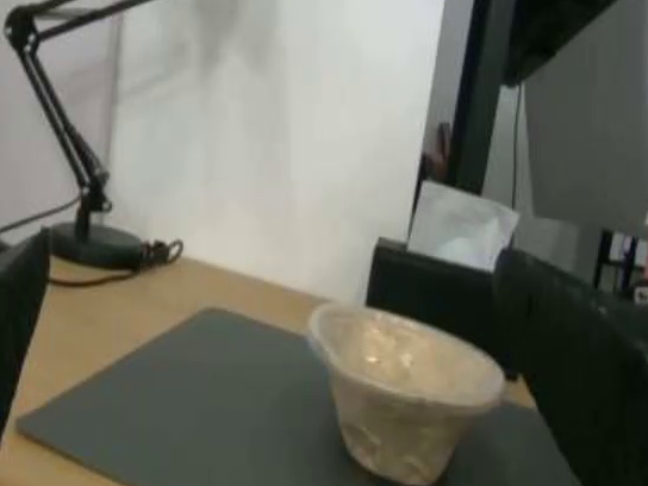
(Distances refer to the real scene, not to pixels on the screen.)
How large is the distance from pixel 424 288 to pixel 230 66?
422mm

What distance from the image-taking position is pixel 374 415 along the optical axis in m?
0.40

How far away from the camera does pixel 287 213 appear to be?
0.94 m

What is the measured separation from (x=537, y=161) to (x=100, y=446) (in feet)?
6.43

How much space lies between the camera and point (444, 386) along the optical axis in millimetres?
507

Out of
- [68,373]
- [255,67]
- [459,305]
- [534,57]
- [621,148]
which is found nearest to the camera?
[68,373]

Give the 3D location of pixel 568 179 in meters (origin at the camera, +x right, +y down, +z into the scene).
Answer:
(0.767, -0.150, 2.010)

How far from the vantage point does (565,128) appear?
1.97 meters

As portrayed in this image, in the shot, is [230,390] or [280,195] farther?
[280,195]

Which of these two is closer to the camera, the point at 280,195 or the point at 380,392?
the point at 380,392

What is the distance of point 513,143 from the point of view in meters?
2.61

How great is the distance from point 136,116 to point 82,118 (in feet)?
0.32

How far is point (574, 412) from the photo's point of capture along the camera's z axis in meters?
0.12

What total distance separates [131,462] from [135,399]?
8.2cm

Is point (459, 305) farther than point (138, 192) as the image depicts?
No

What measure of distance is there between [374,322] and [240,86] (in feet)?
1.63

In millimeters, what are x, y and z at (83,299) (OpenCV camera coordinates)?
(-279, 49, 638)

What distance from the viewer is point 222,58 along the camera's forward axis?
946 millimetres

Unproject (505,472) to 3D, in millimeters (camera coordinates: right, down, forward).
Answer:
(146, 142, 502)

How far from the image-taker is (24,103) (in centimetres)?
97.4

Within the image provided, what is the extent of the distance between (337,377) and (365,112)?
561 millimetres

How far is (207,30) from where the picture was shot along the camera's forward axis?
3.104ft

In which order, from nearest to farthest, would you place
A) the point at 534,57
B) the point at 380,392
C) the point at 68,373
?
the point at 380,392 < the point at 68,373 < the point at 534,57
